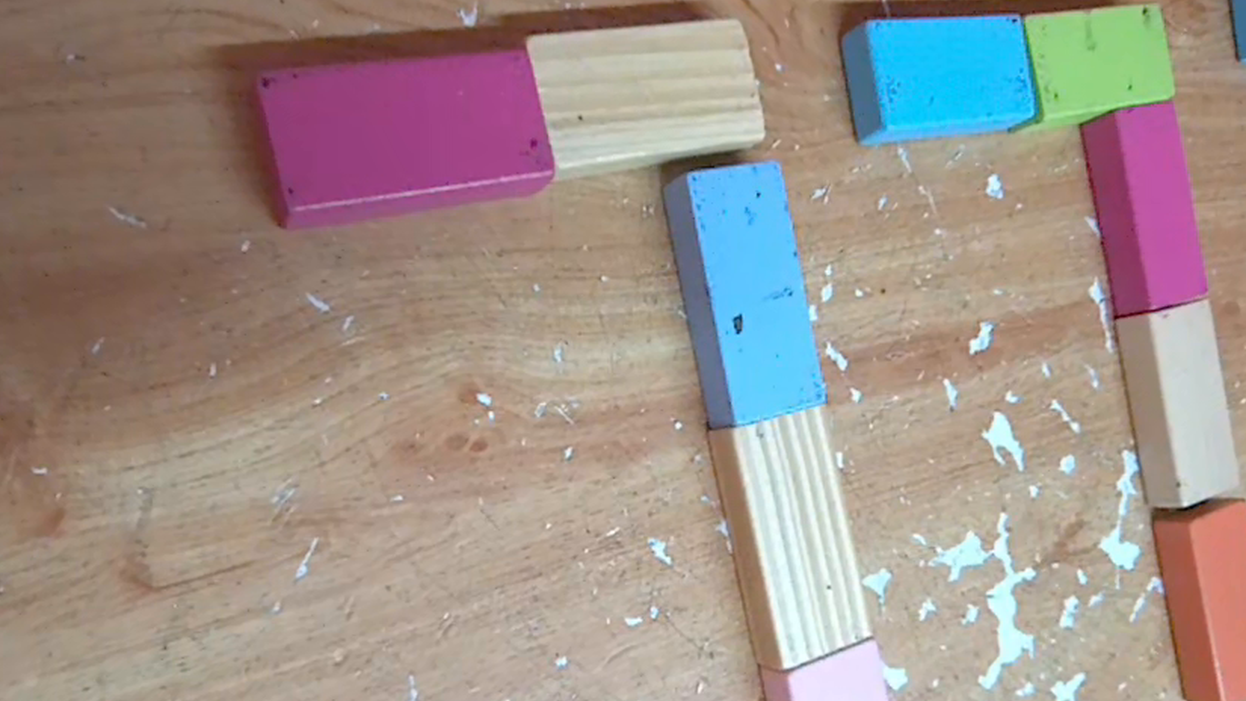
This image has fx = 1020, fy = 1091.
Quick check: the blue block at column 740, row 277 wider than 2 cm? Yep.
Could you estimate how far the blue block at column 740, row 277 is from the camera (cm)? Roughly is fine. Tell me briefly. 26 cm or so.
